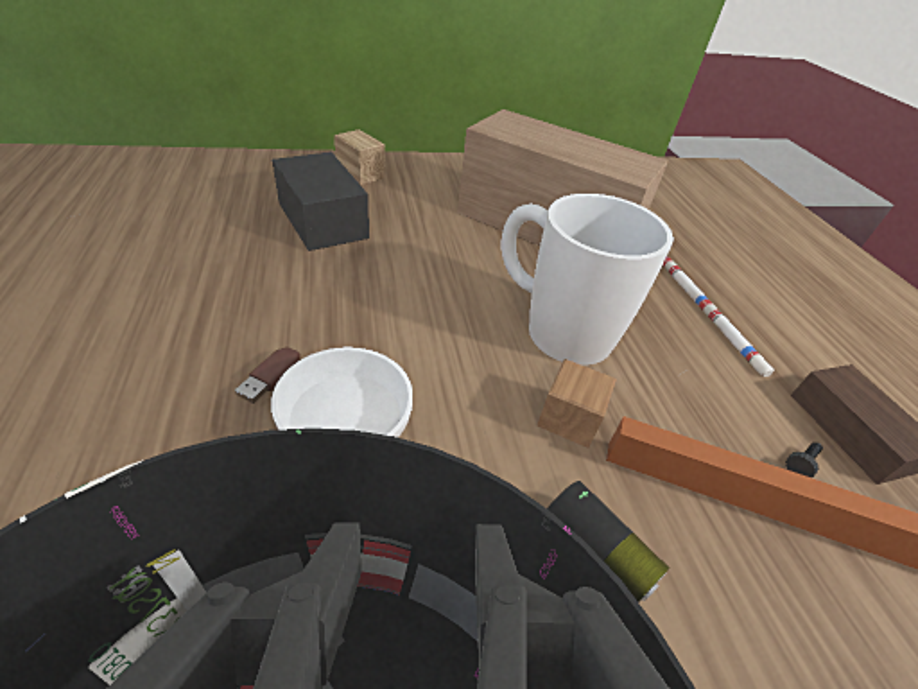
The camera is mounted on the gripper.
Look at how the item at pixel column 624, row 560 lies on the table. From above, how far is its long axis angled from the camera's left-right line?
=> 51 deg.
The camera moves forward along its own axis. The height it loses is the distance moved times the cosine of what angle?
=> 47 deg.
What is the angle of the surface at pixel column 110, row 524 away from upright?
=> 1 deg.
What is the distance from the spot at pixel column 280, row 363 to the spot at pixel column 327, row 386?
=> 3.1 cm.
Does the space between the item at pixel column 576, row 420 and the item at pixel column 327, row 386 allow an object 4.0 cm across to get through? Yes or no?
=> Yes.
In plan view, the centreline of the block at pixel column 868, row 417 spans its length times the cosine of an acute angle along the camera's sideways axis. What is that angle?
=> 74 deg.
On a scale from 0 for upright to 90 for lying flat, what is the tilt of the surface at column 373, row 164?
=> 0 deg.
